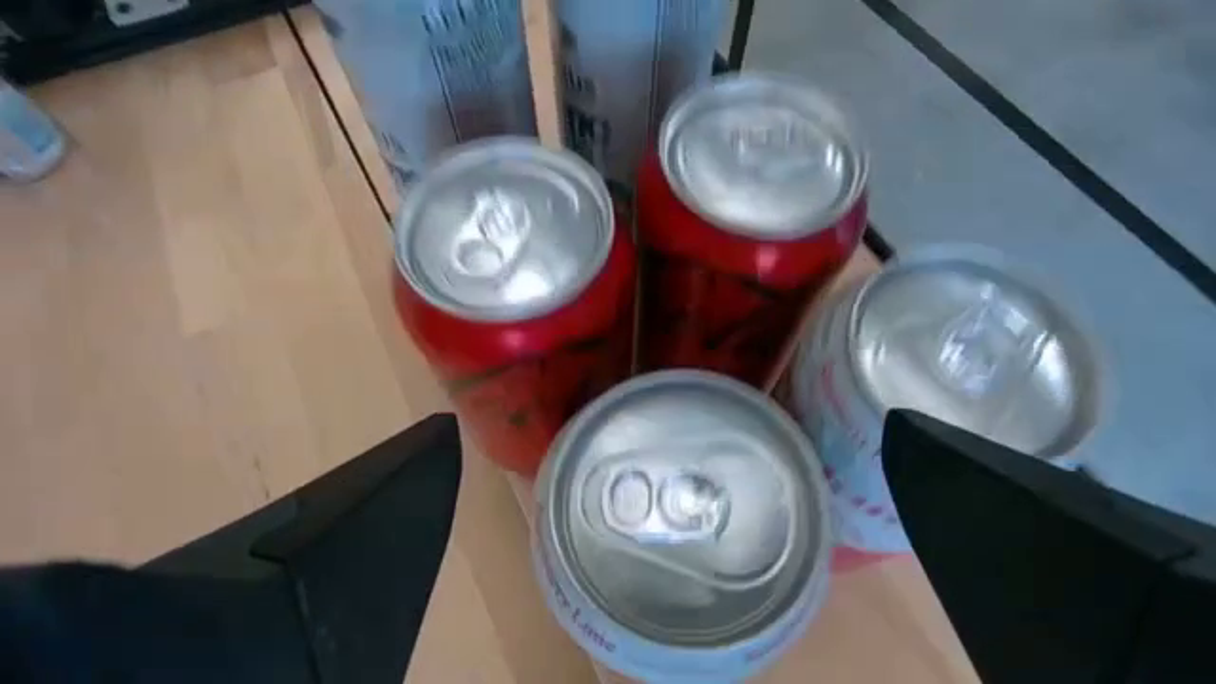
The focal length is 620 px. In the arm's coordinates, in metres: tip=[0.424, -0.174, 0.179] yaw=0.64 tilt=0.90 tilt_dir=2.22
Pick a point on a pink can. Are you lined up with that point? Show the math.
Pink can: at (683, 517)
Where the gripper would land, going straight down: (663, 477)
Error right in the image ≈ 0.003 m
Error up in the image ≈ -0.007 m
Image right, in the arm's axes = (cos(yaw), sin(yaw)) = (cos(0.64), sin(0.64)) = (0.802, 0.597)
Image up, in the arm's axes = (-sin(yaw), cos(yaw)) = (-0.597, 0.802)
Move = error right · image right + error up · image up = 0.003 · (0.802, 0.597) + (-0.007) · (-0.597, 0.802) = (0.007, -0.004) m
Target = tip + move = (0.424, -0.174) + (0.007, -0.004) = (0.431, -0.178) m
Length of the move = √(0.007² + (-0.004)²) = 0.008 m
Lined up (within 0.02 m)? 0.008 < 0.02, so yes
